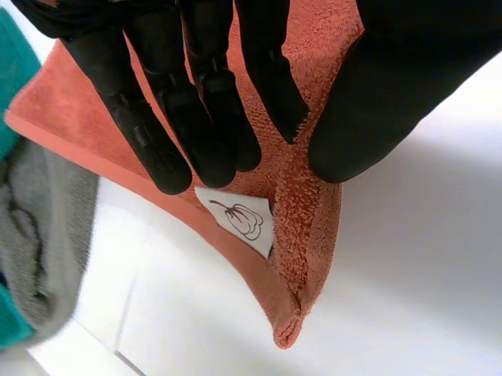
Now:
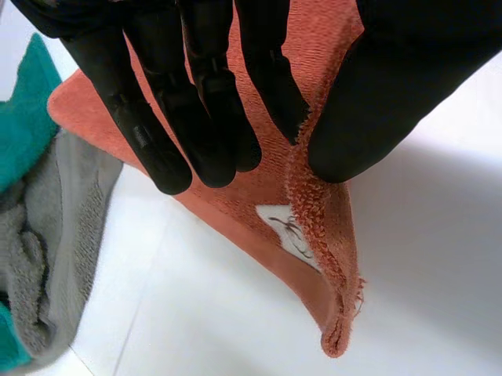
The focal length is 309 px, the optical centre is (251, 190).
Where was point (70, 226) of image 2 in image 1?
[61, 200]
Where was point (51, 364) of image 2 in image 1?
[54, 335]
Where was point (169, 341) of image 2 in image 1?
[170, 297]
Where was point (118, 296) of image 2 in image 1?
[116, 262]
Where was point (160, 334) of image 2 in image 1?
[161, 291]
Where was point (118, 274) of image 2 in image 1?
[114, 241]
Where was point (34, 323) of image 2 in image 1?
[34, 296]
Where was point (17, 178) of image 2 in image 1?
[0, 157]
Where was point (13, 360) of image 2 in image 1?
[14, 335]
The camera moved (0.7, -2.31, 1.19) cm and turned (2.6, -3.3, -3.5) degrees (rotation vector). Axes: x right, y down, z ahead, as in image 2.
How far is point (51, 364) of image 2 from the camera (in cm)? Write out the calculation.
In image 1: (54, 335)
Lens distortion: small
Without the rotation = (54, 335) rotated by (-2.6, 3.3, 3.5) degrees = (66, 335)
Disparity in y = 335 - 364 = -29 px
Pixels from centre = 335 - 190 = 145 px
Depth = (focal length · move down - pixels from centre · move ahead) / disparity = (309 · (-2.31) - 145 · 1.19) / (-29) = (-713.79 - 172.55) / (-29) = -886.34 / (-29) = 30.6 cm
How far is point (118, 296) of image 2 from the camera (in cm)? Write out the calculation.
In image 1: (116, 262)
Lens distortion: small
Without the rotation = (116, 262) rotated by (-2.6, 3.3, 3.5) degrees = (131, 267)
Disparity in y = 267 - 296 = -29 px
Pixels from centre = 267 - 190 = 77 px
Depth = (focal length · move down - pixels from centre · move ahead) / disparity = (309 · (-2.31) - 77 · 1.19) / (-29) = (-713.79 - 91.63) / (-29) = -805.42 / (-29) = 27.8 cm
